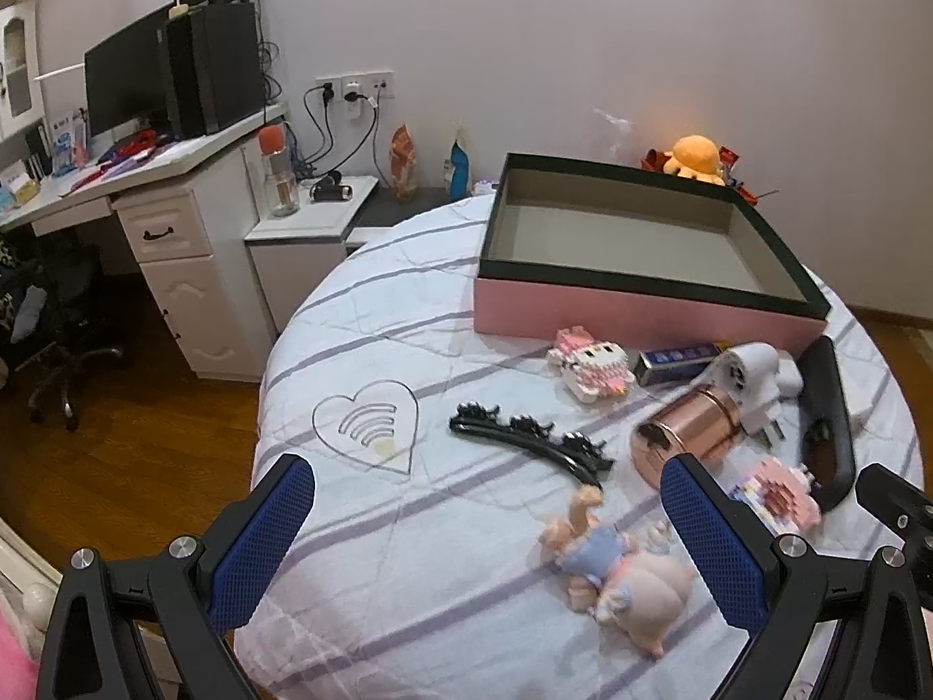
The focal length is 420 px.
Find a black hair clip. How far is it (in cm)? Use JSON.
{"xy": [582, 457], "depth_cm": 21.4}
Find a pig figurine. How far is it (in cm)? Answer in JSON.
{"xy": [623, 580], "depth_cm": 14.7}
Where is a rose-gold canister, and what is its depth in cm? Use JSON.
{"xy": [699, 424], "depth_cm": 19.4}
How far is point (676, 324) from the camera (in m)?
0.274
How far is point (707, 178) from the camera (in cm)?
99.8
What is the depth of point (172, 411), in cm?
108.4
